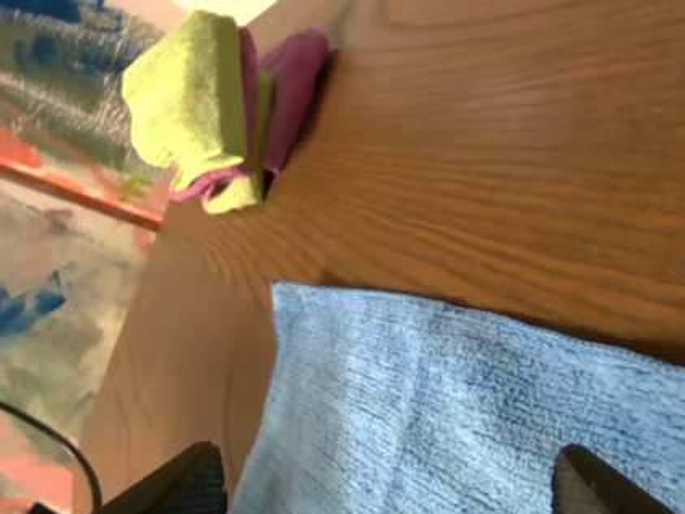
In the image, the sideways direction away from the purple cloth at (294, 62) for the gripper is right.
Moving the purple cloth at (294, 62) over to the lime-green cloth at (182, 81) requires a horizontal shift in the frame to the left.
